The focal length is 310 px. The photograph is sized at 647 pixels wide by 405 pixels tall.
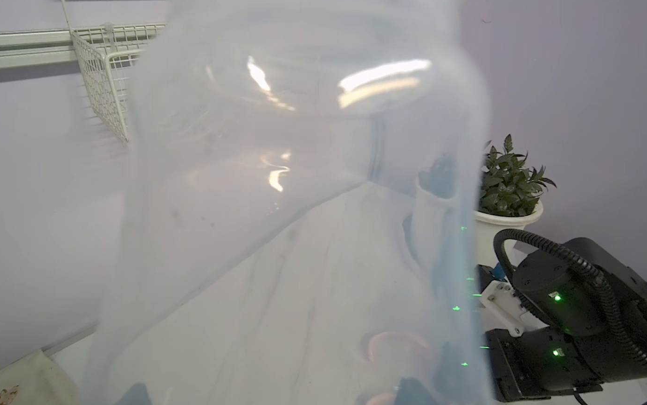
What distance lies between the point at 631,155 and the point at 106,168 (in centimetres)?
86.3

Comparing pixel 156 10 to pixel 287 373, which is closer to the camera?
pixel 287 373

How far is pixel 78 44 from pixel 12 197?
0.202 meters

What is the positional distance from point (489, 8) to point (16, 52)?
0.768m

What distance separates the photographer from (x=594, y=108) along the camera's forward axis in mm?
637

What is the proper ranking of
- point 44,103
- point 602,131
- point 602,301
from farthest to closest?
point 602,131
point 44,103
point 602,301

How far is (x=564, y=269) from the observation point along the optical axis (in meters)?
0.298

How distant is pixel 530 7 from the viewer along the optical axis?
64.2cm

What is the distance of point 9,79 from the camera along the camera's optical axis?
0.309m

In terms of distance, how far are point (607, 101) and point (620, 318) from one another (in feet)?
1.594

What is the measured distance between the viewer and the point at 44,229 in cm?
38.2

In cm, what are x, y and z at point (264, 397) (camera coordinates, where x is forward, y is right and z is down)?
(20.8, -4.2, 12.5)

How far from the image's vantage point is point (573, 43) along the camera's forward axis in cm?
62.9

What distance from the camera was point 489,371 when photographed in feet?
1.226

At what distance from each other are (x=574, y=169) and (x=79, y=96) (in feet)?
2.769

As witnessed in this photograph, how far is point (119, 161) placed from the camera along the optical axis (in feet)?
1.396

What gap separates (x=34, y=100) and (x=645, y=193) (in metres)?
0.948

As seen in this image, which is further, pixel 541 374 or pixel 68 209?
pixel 68 209

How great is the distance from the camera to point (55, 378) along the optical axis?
37.8 centimetres

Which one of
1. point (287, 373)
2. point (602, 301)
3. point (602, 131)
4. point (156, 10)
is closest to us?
point (287, 373)

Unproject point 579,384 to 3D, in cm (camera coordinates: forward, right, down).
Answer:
(34.3, 24.6, 16.7)

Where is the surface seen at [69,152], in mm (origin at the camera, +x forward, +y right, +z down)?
(377, -339, -63)

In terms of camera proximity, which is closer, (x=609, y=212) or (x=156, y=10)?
(x=156, y=10)
